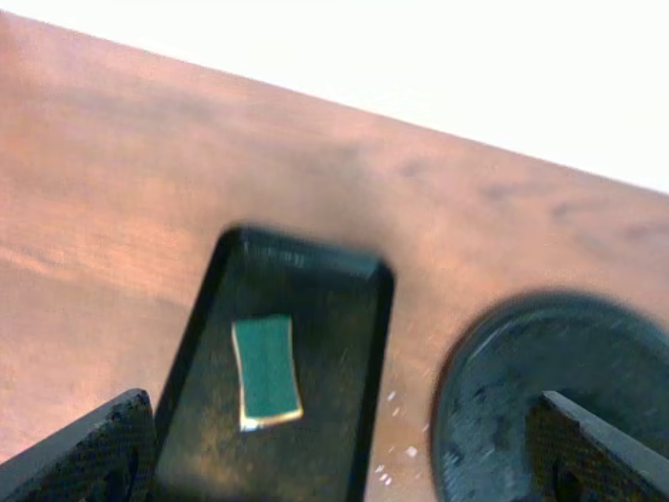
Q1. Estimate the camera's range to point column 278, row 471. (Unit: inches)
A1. 16.1 inches

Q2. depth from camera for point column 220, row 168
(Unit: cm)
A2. 55.2 centimetres

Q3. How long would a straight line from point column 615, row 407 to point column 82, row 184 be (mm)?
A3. 626 millimetres

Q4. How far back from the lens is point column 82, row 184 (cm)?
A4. 51.5 centimetres

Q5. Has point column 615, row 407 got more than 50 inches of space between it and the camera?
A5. No

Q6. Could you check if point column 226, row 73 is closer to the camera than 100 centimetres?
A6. Yes

